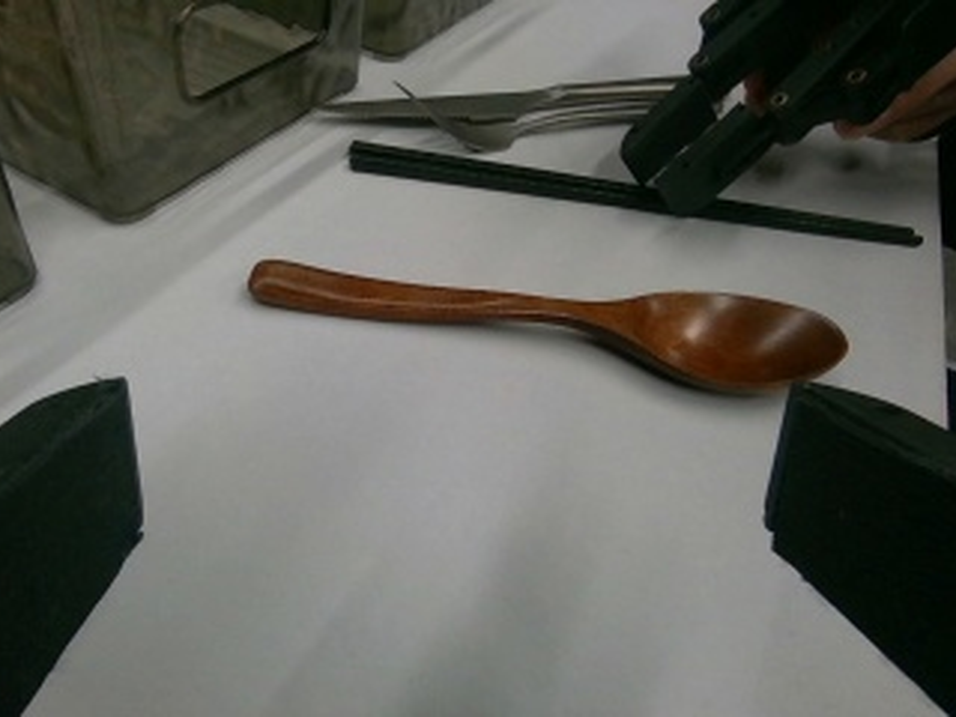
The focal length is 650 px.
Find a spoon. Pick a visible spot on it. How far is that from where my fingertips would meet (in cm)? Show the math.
Where the fingertips would meet: at (449, 401), depth ≈ 11.4 cm
Spoon: at (539, 315), depth ≈ 20.6 cm
Forward = object depth - fingertip depth = 20.6 - 11.4 = 9.2 cm
Right of the fingertips ≈ 3.6 cm
Down from the fingertips ≈ -2.1 cm
Straight-line distance = √(forward² + right² + down²) = √(9.2² + 3.6² + (-2.1)²) = 10.1 cm
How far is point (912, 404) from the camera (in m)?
0.210
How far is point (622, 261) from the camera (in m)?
0.245
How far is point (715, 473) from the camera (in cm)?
18.4
